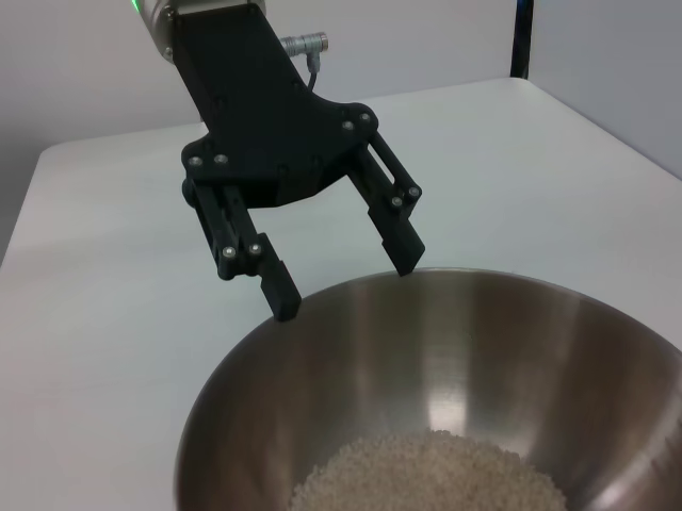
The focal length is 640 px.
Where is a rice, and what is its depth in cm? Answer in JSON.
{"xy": [426, 474], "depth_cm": 33.8}
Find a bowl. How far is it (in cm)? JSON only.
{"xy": [532, 342], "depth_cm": 35.3}
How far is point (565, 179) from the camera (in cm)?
61.7
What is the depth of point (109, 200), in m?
0.633
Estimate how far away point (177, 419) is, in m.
0.394
